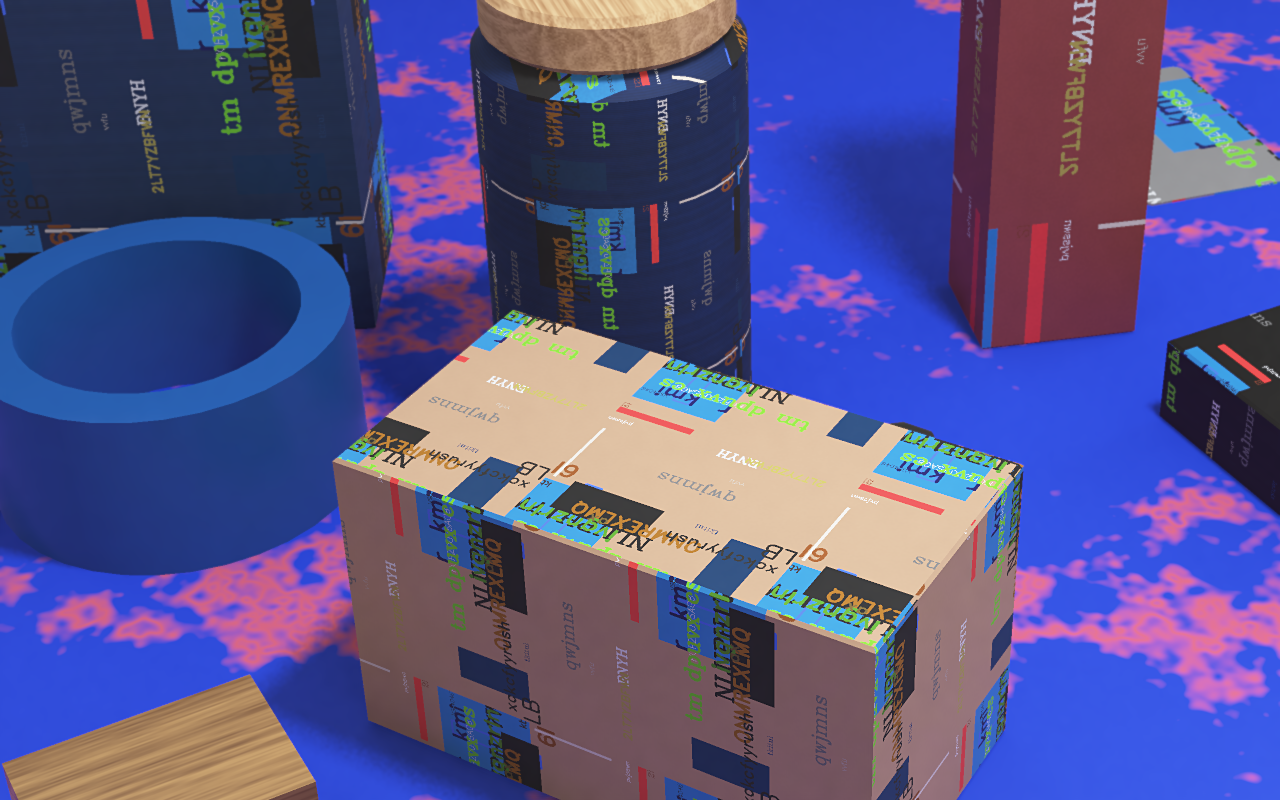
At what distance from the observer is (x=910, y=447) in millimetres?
498

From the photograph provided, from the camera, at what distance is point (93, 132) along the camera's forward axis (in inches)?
25.69

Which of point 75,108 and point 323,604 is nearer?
point 323,604

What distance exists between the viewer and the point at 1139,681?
548mm

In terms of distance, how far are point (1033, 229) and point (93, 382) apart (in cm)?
26.9

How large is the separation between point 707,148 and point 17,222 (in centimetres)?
22.0

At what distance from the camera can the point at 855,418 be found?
508mm

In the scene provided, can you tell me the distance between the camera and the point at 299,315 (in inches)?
23.89

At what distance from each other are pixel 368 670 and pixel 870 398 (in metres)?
0.183

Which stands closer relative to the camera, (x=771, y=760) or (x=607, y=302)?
(x=771, y=760)

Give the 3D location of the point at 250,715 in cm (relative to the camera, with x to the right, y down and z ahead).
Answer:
(-8.7, 7.1, 51.6)

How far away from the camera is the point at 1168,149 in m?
0.762

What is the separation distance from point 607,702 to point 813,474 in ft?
0.216

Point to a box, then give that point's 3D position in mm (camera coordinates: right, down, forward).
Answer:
(676, 580), at (7, 36, 464)

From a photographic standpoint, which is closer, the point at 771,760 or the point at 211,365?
the point at 771,760

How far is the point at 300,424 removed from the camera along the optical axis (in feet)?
1.943

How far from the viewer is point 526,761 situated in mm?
521

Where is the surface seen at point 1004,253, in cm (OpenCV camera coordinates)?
(10.3, -4.1, 65.0)
